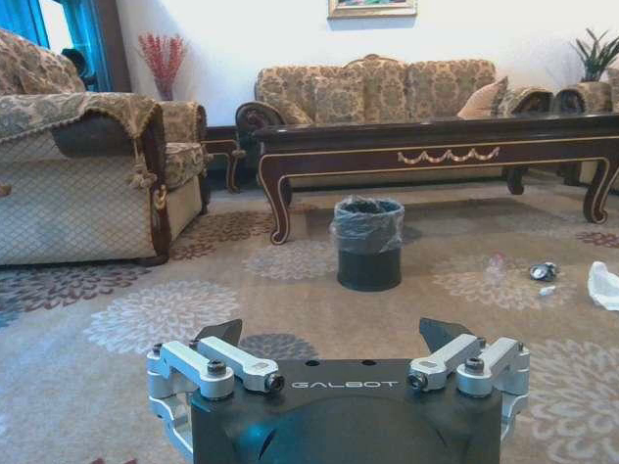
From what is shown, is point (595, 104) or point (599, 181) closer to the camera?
point (599, 181)

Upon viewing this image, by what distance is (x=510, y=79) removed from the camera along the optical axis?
11.832ft

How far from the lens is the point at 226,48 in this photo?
342.4 cm

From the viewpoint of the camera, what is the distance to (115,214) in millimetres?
1489

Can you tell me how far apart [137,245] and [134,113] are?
503 millimetres

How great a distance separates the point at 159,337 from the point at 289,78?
2.700m

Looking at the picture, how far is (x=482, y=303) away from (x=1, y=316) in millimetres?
1501

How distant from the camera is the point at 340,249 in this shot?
1.282 m

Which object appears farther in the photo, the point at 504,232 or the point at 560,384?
the point at 504,232

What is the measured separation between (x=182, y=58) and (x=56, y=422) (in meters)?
3.283

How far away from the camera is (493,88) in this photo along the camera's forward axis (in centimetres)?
297.7

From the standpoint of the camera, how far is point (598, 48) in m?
3.453

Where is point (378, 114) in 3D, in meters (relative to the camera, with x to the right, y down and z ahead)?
(0.571, -0.974, 3.194)

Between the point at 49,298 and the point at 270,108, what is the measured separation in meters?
1.905

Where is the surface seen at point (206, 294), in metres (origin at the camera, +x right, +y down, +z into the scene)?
(-0.351, 0.212, 1.313)

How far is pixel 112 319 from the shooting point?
46.04 inches

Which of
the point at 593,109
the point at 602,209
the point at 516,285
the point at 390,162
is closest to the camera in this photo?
the point at 516,285

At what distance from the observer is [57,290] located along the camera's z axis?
139.4 cm

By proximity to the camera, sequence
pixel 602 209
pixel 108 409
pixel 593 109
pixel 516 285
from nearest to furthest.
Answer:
pixel 108 409
pixel 516 285
pixel 602 209
pixel 593 109

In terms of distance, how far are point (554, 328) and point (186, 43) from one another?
351.1 centimetres

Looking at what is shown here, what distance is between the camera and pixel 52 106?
126.2 centimetres

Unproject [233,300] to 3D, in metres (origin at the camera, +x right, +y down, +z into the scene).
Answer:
(-0.248, 0.223, 1.262)

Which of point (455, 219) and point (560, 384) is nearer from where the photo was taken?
point (560, 384)
